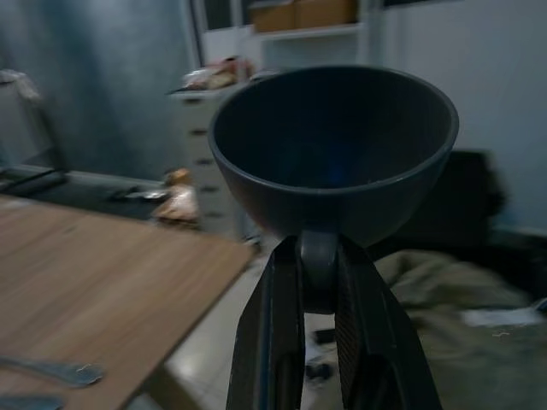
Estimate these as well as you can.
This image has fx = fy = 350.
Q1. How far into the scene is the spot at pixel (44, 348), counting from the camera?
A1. 0.309 m.

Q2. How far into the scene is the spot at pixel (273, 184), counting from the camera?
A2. 0.098 m.

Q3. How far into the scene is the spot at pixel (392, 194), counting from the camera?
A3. 0.097 m.

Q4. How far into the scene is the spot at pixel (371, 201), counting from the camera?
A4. 0.096 m.

